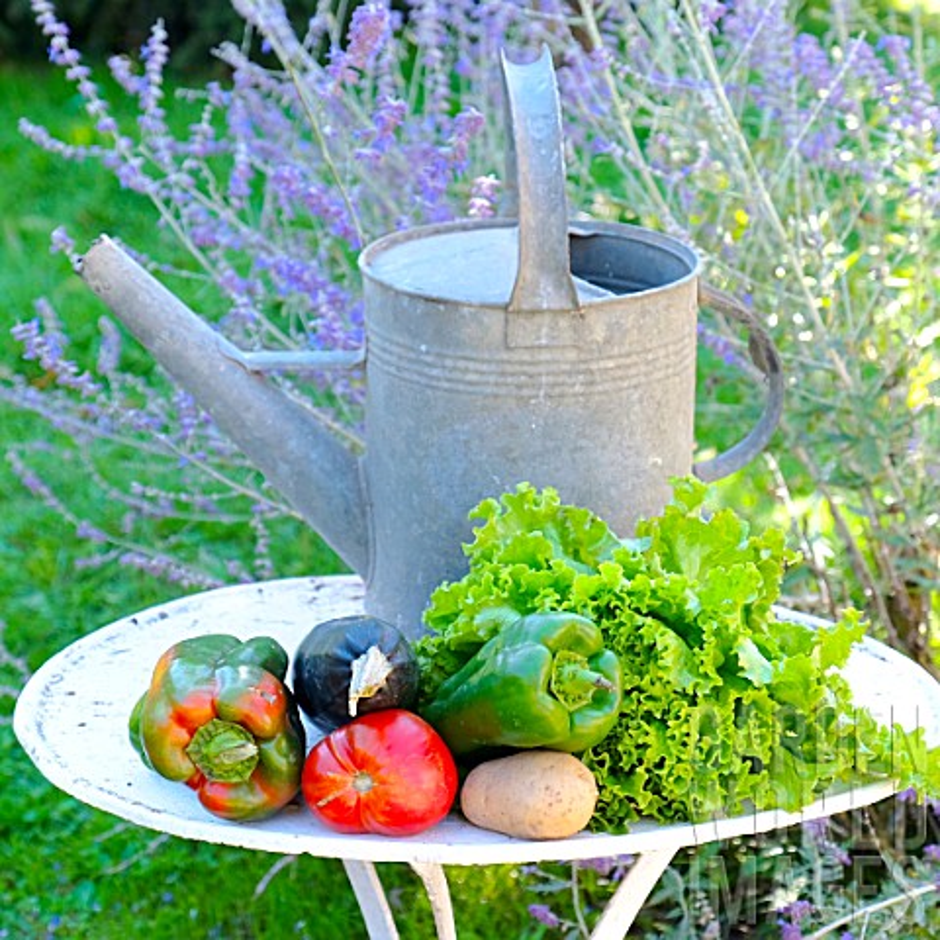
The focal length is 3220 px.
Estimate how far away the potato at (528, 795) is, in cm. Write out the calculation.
Edge pixels: (460, 795), (598, 795)
Real span ≈ 7.2 cm
Apparent span = 598 - 460 = 138 px
Depth = focal length * real span / apparent span = 3220 * 7.2 / 138 = 168.0 cm
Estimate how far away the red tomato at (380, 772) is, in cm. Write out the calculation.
Edge pixels: (302, 772), (458, 772)
Real span ≈ 8.1 cm
Apparent span = 458 - 302 = 156 px
Depth = focal length * real span / apparent span = 3220 * 8.1 / 156 = 167.2 cm
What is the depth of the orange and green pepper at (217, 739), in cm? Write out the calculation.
Edge pixels: (224, 634), (224, 819)
Real span ≈ 9.8 cm
Apparent span = 819 - 634 = 185 px
Depth = focal length * real span / apparent span = 3220 * 9.8 / 185 = 170.6 cm
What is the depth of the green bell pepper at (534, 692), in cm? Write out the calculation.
Edge pixels: (421, 708), (620, 708)
Real span ≈ 10.4 cm
Apparent span = 620 - 421 = 199 px
Depth = focal length * real span / apparent span = 3220 * 10.4 / 199 = 168.3 cm
